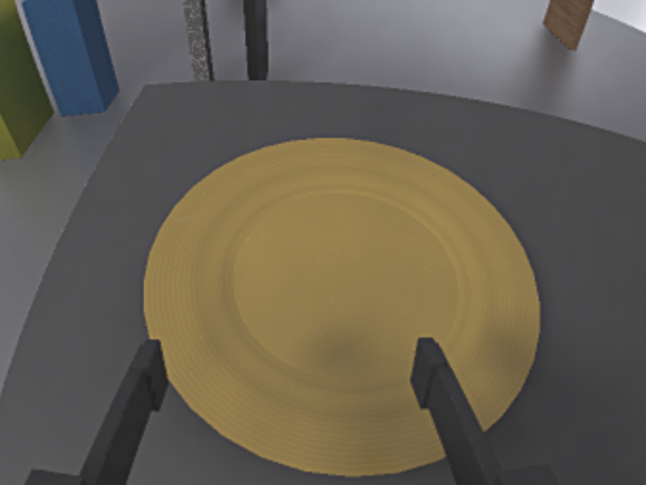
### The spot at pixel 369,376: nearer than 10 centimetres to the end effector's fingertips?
Yes

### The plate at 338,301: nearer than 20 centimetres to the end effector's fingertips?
Yes

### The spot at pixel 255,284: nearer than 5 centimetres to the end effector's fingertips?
No

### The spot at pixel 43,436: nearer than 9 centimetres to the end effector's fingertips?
No

